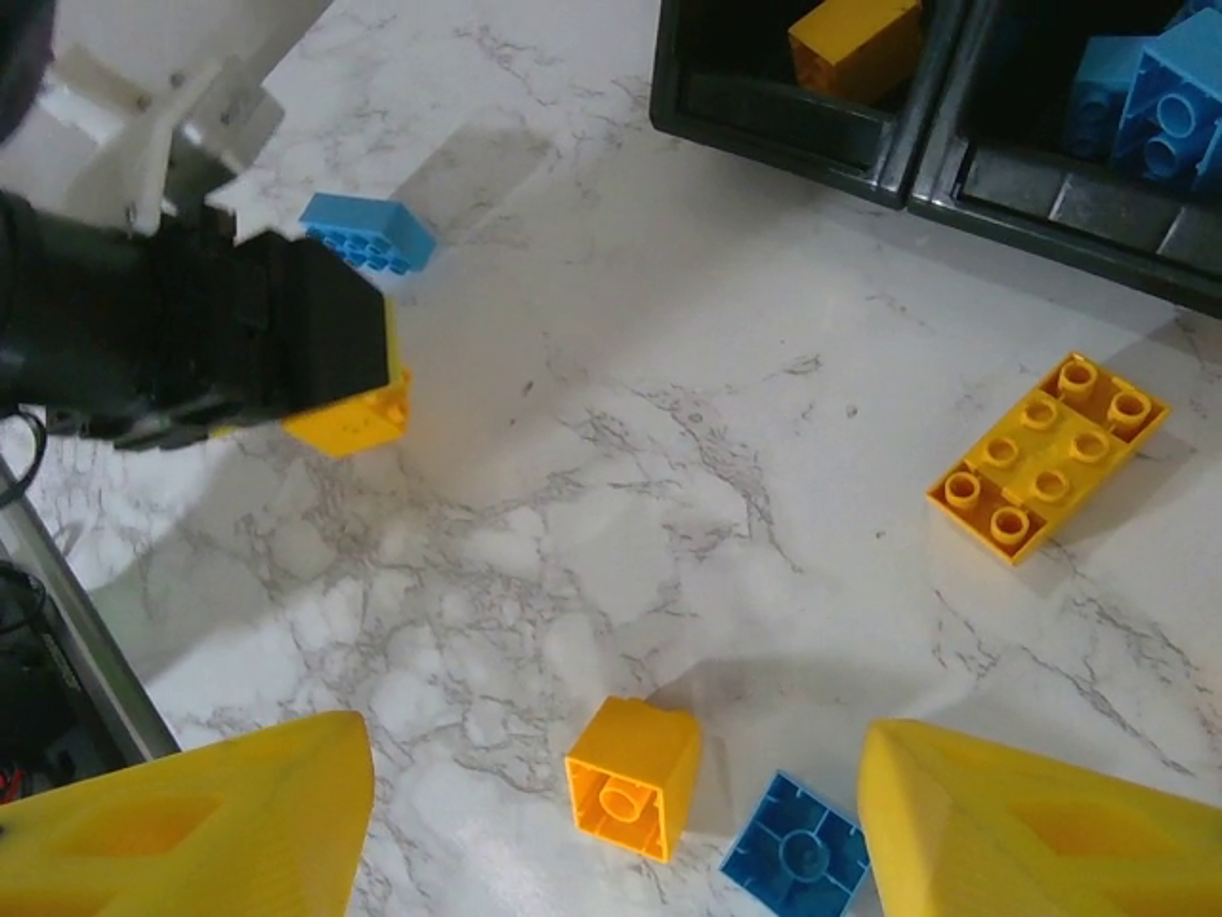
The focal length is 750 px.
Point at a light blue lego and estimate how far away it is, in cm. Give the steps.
Position in the image: (379, 237)
Endpoints: (309, 227), (434, 242)
Size in the image = √((434 - 309)² + (242 - 227)²) = 126 px
True size ≈ 6.3 cm
Distance = focal length × true size / size in the image = 750 × 6.3 / 126 = 37.5 cm
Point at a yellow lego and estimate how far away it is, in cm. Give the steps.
Position in the image: (634, 763)
Endpoints: (612, 841), (648, 705)
Size in the image = √((648 - 612)² + (841 - 705)²) = 141 px
True size ≈ 4.2 cm
Distance = focal length × true size / size in the image = 750 × 4.2 / 141 = 22.3 cm
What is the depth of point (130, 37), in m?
0.514
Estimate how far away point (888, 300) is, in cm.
27.7
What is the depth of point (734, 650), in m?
0.247
